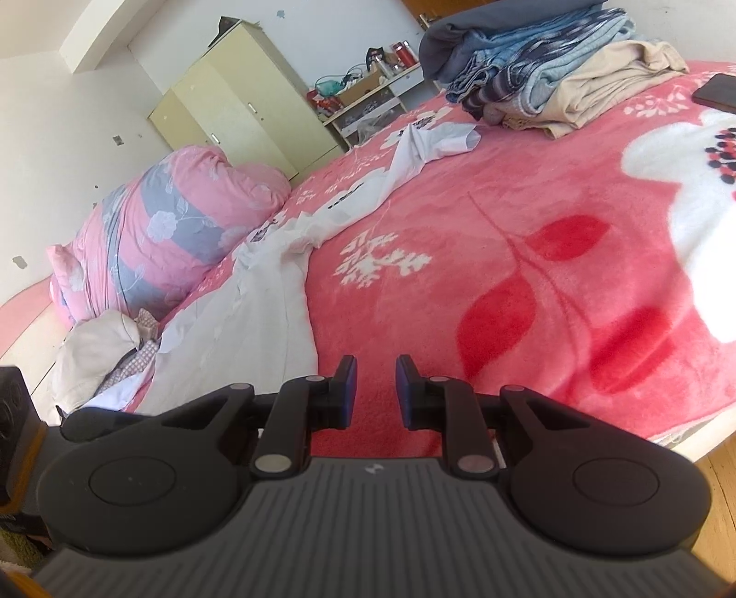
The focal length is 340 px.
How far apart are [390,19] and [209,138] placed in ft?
5.248

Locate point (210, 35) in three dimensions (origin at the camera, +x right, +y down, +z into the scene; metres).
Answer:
(-1.349, -2.046, 2.038)

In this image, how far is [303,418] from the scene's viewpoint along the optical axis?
7.3 cm

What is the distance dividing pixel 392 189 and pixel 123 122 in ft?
8.204

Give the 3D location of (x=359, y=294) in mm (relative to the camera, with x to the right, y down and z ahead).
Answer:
(-13, 9, 285)

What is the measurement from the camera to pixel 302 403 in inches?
3.12

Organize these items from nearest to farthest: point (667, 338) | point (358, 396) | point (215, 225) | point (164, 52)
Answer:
point (667, 338), point (358, 396), point (215, 225), point (164, 52)

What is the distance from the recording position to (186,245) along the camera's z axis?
1008 mm

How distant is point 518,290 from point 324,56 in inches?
105.62

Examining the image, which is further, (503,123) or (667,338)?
(503,123)

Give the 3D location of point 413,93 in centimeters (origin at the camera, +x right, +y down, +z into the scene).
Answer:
(26.7, -128.7, 206.4)

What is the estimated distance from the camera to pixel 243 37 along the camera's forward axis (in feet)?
5.819

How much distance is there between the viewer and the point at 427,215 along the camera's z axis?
1.116ft

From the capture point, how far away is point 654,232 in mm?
130

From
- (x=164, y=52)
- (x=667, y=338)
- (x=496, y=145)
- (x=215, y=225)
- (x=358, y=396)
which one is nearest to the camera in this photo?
(x=667, y=338)

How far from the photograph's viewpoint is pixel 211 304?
65.2cm

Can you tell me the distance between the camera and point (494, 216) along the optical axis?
253 millimetres

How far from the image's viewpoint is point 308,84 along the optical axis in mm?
2270

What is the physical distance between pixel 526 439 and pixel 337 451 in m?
0.128

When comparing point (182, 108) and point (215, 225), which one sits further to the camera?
point (182, 108)

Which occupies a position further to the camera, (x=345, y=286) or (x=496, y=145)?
(x=496, y=145)

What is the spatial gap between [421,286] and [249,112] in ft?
7.702

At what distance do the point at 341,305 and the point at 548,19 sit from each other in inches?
15.15
